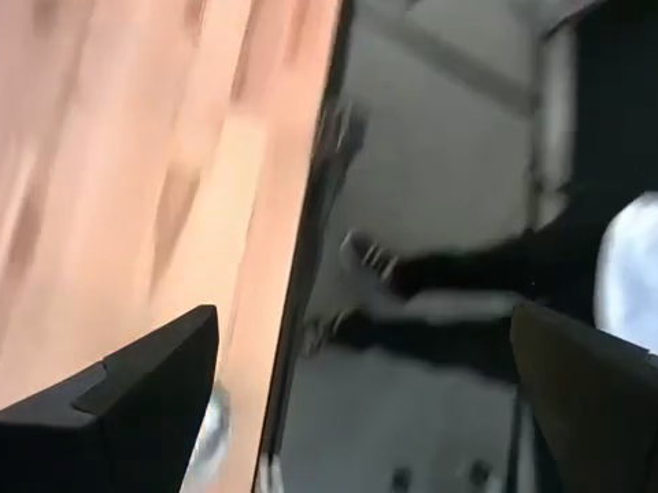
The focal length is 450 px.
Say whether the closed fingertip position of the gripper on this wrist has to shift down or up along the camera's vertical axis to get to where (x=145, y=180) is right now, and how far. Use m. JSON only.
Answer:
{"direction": "up", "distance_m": 0.076}

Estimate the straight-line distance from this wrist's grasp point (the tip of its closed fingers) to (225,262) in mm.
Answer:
310

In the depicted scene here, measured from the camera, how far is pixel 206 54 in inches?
16.21

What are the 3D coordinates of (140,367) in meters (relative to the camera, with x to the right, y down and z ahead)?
(-0.031, 0.020, 0.071)

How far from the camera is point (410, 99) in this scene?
1725 millimetres

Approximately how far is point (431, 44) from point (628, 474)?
1987 mm

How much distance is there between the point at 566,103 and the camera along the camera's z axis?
2042 mm

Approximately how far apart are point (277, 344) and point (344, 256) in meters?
1.069

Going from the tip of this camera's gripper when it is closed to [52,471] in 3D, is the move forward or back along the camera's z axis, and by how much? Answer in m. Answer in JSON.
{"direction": "back", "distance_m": 0.061}

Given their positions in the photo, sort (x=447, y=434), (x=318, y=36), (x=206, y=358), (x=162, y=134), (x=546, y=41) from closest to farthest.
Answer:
1. (x=206, y=358)
2. (x=162, y=134)
3. (x=318, y=36)
4. (x=447, y=434)
5. (x=546, y=41)

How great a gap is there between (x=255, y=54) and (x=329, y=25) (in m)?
0.104

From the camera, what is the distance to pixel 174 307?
0.374 metres

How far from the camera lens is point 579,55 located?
6.701 feet

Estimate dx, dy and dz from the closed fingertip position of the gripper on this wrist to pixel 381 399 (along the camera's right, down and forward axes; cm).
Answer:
(16.9, 49.5, 138.4)

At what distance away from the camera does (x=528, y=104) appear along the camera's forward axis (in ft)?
6.926

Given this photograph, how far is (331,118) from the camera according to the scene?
472mm

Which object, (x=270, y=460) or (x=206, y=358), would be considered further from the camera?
(x=270, y=460)

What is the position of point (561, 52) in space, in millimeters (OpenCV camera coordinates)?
(1105, -923, 2130)

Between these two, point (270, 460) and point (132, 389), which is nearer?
point (132, 389)

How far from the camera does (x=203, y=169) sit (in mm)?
399

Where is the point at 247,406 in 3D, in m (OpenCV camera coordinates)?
(-0.074, 0.145, 0.400)

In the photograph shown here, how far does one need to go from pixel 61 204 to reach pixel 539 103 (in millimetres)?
2296

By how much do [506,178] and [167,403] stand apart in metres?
2.087

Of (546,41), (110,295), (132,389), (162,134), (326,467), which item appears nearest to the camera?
(132,389)

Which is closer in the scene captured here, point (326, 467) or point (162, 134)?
point (162, 134)

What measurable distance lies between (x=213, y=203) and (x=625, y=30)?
7.188 ft

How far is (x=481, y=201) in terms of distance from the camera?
1871 mm
